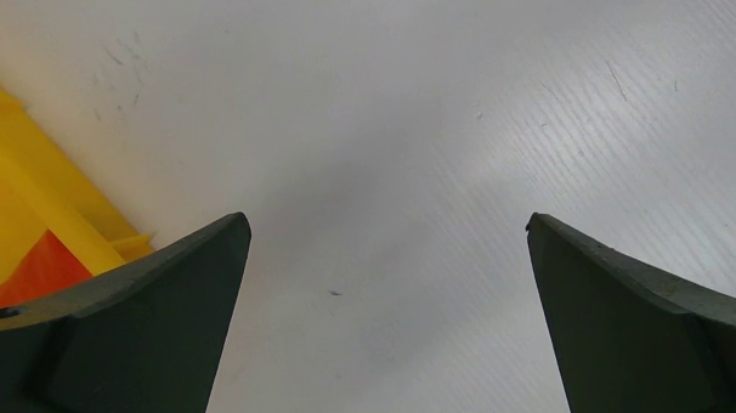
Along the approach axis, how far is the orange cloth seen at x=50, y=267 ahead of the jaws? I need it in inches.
I'd say 1.7 inches.
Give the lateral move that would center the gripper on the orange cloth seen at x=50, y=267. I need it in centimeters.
19.0 centimeters to the left.
